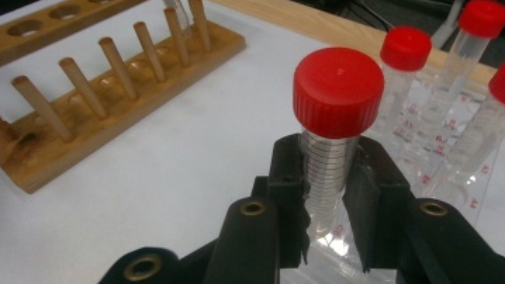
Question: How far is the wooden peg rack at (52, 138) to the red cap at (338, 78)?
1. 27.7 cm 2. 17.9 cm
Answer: 1

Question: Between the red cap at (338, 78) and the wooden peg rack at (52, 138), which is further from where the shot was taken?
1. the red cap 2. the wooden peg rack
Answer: 2

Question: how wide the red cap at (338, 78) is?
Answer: 1.5 cm

